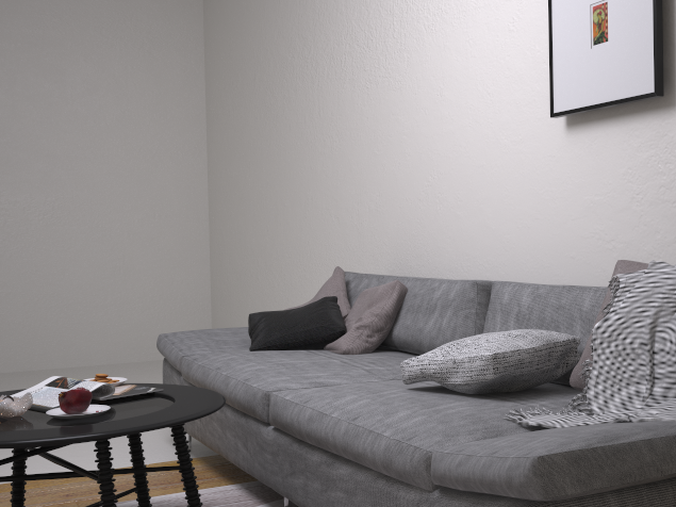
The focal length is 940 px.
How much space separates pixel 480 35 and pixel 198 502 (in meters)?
2.26

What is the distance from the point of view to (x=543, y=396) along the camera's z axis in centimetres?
262

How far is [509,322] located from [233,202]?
171 inches

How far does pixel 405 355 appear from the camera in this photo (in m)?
3.81

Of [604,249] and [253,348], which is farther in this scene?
[253,348]

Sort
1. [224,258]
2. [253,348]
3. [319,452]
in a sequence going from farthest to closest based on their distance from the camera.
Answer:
[224,258], [253,348], [319,452]

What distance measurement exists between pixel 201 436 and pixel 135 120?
4360mm

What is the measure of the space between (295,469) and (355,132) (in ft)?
8.82

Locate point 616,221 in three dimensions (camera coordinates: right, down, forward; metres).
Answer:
(0.97, -0.11, 3.20)

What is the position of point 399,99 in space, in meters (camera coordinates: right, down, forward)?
(0.31, -0.77, 4.70)

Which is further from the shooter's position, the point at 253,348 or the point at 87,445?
the point at 87,445

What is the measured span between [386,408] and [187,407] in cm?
59

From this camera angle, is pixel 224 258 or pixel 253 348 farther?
pixel 224 258

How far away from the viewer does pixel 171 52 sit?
7.79m

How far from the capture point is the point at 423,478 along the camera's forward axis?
83.1 inches

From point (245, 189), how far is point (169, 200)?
1.03 m

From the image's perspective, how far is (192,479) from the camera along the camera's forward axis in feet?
9.33

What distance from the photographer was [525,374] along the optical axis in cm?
263

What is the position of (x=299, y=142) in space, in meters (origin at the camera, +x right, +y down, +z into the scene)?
(-0.23, -0.70, 5.98)

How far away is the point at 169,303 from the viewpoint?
7.79m

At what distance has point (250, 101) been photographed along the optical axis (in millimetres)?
6837

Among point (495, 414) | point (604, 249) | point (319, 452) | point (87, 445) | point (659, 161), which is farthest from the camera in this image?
point (87, 445)

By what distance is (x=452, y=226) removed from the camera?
4247mm
